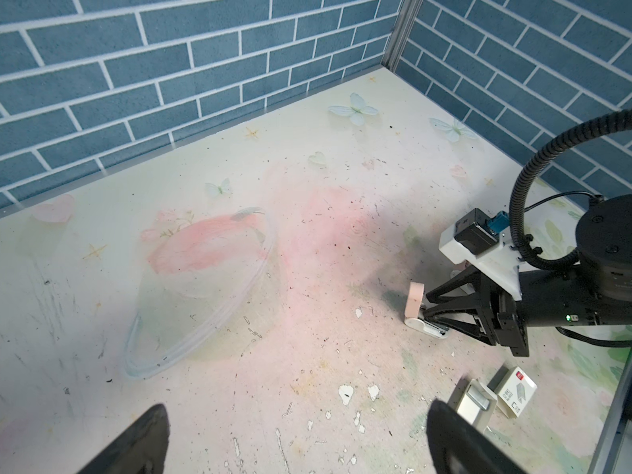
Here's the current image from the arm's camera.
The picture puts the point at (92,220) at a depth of 14.3 inches.
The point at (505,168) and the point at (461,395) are 18.9 inches apart.
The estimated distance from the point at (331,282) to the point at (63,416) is 13.2 inches.
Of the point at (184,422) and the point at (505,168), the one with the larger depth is the point at (505,168).
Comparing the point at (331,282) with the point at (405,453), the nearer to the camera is the point at (405,453).
